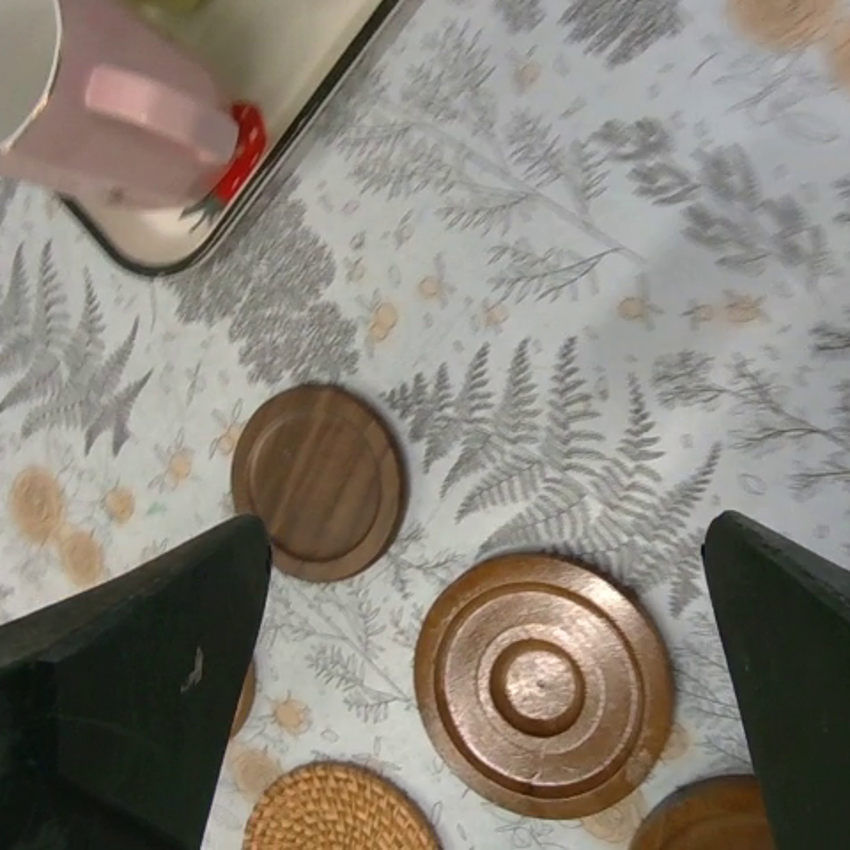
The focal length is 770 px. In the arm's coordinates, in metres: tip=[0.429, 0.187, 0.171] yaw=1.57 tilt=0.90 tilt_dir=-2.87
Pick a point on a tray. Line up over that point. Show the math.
Tray: pixel (282, 48)
Where the gripper would land: (629, 471)
Error right in the picture: about -0.156 m
Error up in the picture: about 0.194 m
Picture right, in the arm's axes = (cos(yaw), sin(yaw)) = (cos(1.57), sin(1.57)) = (0.001, 1.000)
Picture up, in the arm's axes = (-sin(yaw), cos(yaw)) = (-1.000, 0.001)
Move = error right * picture right + error up * picture up = -0.156 * (0.001, 1.000) + 0.194 * (-1.000, 0.001) = (-0.194, -0.156) m
Goal = tip + move = (0.429, 0.187) + (-0.194, -0.156) = (0.235, 0.031) m
Distance to move = sqrt((-0.194)^2 + (-0.156)^2) = 0.249 m
Lined up before moving (within 0.02 m)? 0.249 >= 0.02, so no
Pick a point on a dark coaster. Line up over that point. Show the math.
Dark coaster: pixel (319, 470)
Where the gripper would land: (629, 471)
Error right in the picture: about -0.138 m
Error up in the picture: about -0.001 m
Picture right, in the arm's axes = (cos(yaw), sin(yaw)) = (cos(1.57), sin(1.57)) = (0.001, 1.000)
Picture up, in the arm's axes = (-sin(yaw), cos(yaw)) = (-1.000, 0.001)
Move = error right * picture right + error up * picture up = -0.138 * (0.001, 1.000) + (-0.001) * (-1.000, 0.001) = (0.001, -0.138) m
Goal = tip + move = (0.429, 0.187) + (0.001, -0.138) = (0.430, 0.049) m
Distance to move = sqrt(0.001^2 + (-0.138)^2) = 0.138 m
Lined up before moving (within 0.02 m)? 0.138 >= 0.02, so no
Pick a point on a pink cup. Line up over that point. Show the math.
Pink cup: pixel (48, 92)
Where the gripper would land: (629, 471)
Error right in the picture: about -0.168 m
Error up in the picture: about 0.130 m
Picture right, in the arm's axes = (cos(yaw), sin(yaw)) = (cos(1.57), sin(1.57)) = (0.001, 1.000)
Picture up, in the arm's axes = (-sin(yaw), cos(yaw)) = (-1.000, 0.001)
Move = error right * picture right + error up * picture up = -0.168 * (0.001, 1.000) + 0.130 * (-1.000, 0.001) = (-0.130, -0.168) m
Goal = tip + move = (0.429, 0.187) + (-0.130, -0.168) = (0.299, 0.019) m
Distance to move = sqrt((-0.130)^2 + (-0.168)^2) = 0.212 m
Lined up before moving (within 0.02 m)? 0.212 >= 0.02, so no
